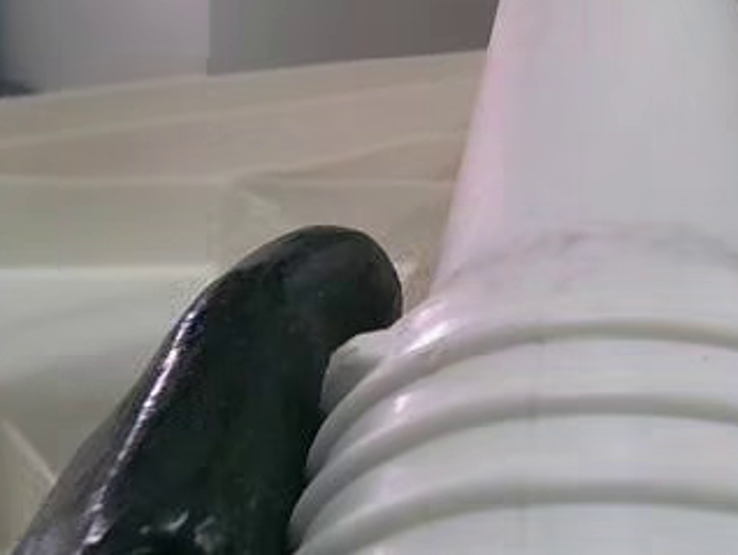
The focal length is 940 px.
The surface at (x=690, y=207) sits 7.0 cm from the camera.
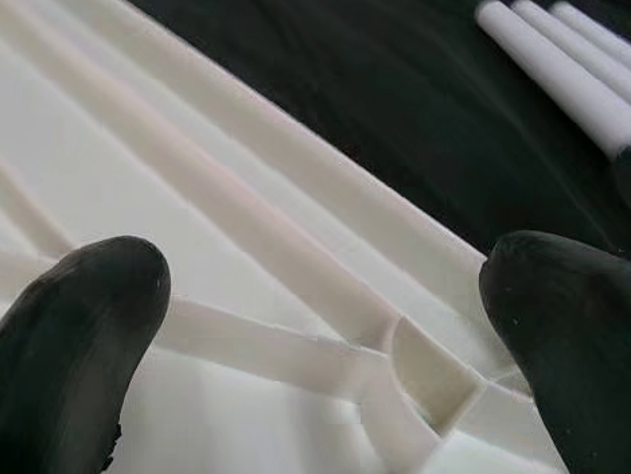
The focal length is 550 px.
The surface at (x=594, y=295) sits 7.4 cm from the camera.
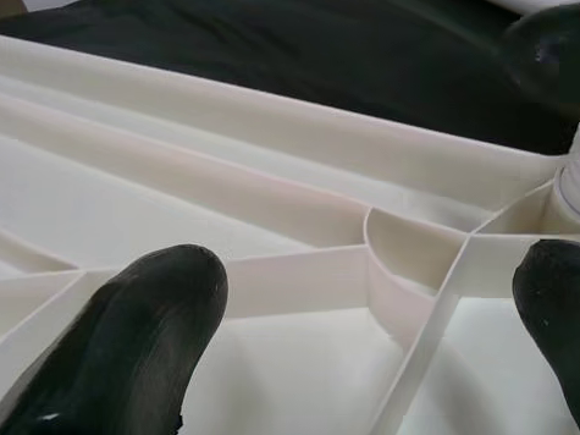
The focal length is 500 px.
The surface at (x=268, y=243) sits 21.7 cm from the camera.
